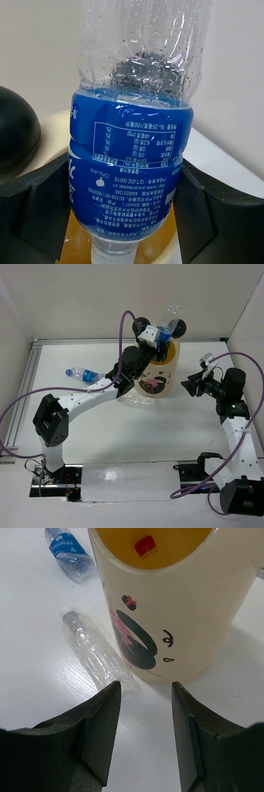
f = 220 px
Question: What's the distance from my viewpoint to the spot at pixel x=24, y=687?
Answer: Around 42.4 cm.

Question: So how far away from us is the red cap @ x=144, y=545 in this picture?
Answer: Depth: 33.3 cm.

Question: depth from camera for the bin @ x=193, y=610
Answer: Looks like 20.4 cm.

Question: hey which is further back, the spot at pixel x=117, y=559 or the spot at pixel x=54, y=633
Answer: It's the spot at pixel x=54, y=633.

